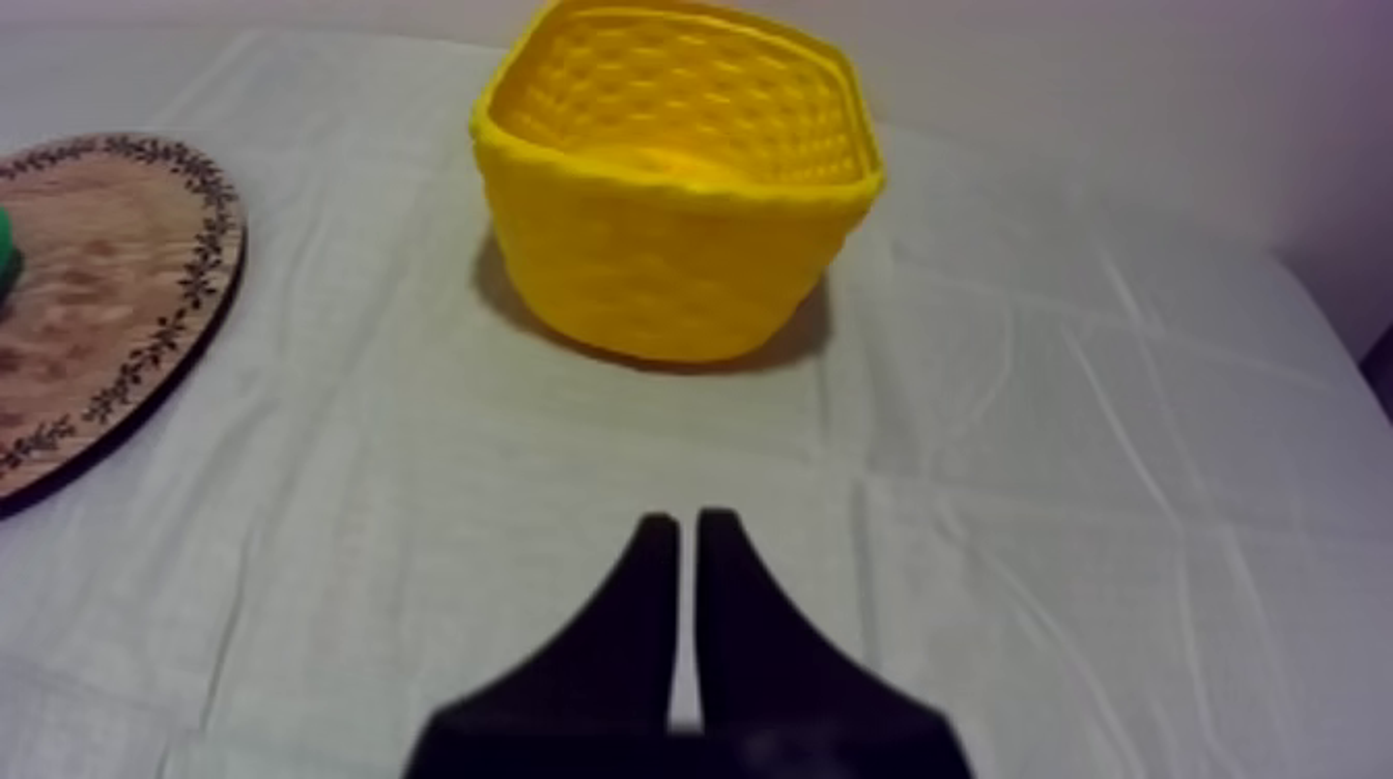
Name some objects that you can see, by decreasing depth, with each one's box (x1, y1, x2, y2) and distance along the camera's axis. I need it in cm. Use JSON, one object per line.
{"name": "white tablecloth", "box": [0, 31, 1393, 779], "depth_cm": 39.6}
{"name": "round wooden board", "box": [0, 135, 245, 518], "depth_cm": 35.2}
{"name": "yellow plastic basket", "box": [471, 0, 885, 363], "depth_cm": 29.5}

